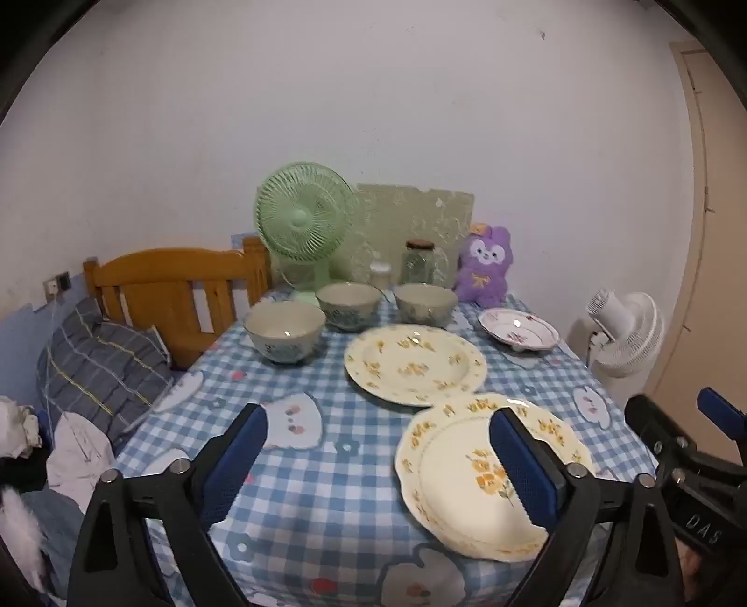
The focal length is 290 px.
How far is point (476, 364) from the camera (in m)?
0.399
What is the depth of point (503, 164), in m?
0.639
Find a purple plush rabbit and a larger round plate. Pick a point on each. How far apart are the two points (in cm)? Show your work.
Purple plush rabbit: pixel (486, 256), depth ≈ 66.7 cm
Larger round plate: pixel (416, 365), depth ≈ 44.3 cm
Gap across the image ≈ 31.8 cm
Depth gap = 66.7 - 44.3 = 22.4 cm
Total distance = √(gap across the image² + depth gap²) = √(31.8² + 22.4²) = 38.9 cm
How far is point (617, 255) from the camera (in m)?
0.716
